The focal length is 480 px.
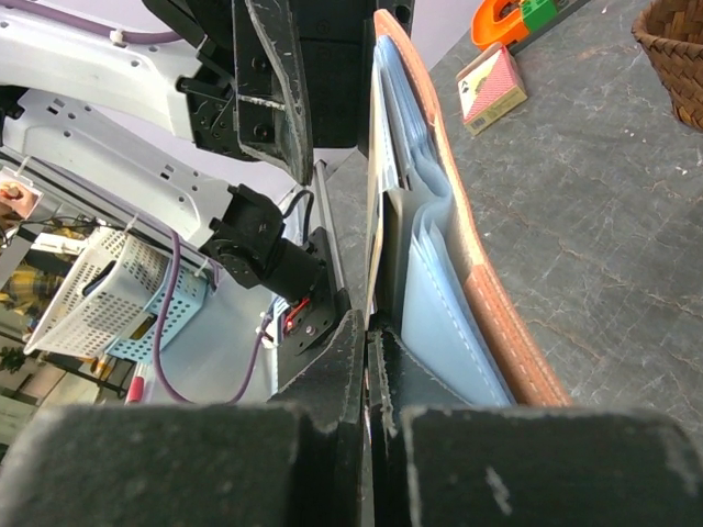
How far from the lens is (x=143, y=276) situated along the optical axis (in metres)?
0.829

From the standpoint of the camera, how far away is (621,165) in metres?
0.334

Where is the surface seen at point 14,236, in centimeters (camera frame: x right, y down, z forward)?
(-55.4, -4.4, 80.1)

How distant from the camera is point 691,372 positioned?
23.3cm

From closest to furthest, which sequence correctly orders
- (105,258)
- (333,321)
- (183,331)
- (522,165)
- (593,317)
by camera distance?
(593,317) → (522,165) → (333,321) → (183,331) → (105,258)

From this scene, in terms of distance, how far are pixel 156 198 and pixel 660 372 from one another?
1.418 feet

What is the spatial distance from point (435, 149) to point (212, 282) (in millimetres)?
833

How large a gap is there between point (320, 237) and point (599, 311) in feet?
1.324

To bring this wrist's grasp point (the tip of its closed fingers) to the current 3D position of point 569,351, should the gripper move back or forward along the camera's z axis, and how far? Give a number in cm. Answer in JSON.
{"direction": "forward", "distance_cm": 14.1}

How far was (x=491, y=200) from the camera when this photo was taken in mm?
425

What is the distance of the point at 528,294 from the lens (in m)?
0.337

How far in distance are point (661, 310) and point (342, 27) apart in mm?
229

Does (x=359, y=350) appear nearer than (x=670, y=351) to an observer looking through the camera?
Yes

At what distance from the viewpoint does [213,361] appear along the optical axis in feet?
2.337

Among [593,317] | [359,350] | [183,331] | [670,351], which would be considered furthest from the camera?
[183,331]

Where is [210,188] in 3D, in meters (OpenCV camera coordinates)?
(-0.144, -0.077, 0.491)

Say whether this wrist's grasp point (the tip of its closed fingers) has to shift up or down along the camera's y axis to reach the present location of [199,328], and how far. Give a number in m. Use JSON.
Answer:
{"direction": "down", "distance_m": 0.097}

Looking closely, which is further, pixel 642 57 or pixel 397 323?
pixel 642 57

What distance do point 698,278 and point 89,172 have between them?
0.484m

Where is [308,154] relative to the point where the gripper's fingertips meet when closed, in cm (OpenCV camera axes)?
(-2.1, -5.7, 2.5)

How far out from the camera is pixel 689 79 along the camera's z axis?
0.263 meters

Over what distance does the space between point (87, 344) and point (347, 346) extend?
35.53 inches

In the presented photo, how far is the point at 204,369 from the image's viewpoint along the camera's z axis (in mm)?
720

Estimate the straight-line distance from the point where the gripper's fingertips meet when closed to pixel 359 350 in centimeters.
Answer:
4.2

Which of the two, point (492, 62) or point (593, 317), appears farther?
point (492, 62)

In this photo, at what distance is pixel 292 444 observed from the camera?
0.034 metres

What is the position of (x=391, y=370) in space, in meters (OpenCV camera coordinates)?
(0.008, 0.021, 0.094)
